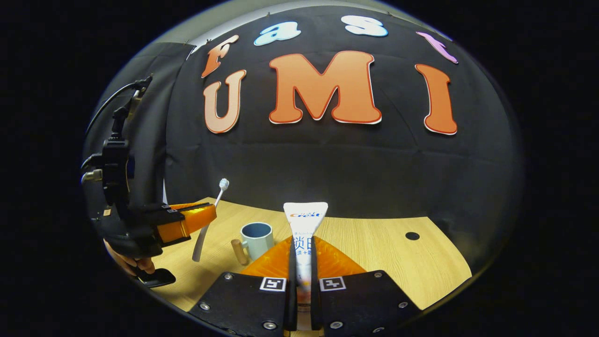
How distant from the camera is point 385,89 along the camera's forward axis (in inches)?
13.08

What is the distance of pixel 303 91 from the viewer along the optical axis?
413 mm

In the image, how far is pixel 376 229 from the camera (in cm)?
41.9

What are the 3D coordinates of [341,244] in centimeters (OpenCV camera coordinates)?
(11.2, 22.5, 36.7)

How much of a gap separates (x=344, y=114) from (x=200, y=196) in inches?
33.61

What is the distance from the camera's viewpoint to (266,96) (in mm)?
458

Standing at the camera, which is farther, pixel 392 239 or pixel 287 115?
pixel 287 115

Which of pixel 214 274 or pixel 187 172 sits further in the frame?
pixel 187 172

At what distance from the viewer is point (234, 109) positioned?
1.696ft

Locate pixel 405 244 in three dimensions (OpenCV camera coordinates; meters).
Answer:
(0.299, 0.233, 0.310)

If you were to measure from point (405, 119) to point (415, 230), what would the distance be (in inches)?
16.15

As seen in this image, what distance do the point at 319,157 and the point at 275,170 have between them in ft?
0.563

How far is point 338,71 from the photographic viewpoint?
1.169 feet

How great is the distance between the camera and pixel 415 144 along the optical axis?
14.13 inches

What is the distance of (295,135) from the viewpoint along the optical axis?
475 mm

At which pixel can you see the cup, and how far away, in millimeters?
(256, 238), 266 millimeters

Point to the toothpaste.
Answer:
[305,219]

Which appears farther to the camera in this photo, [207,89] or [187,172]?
[187,172]

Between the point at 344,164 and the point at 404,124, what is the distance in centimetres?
24.6
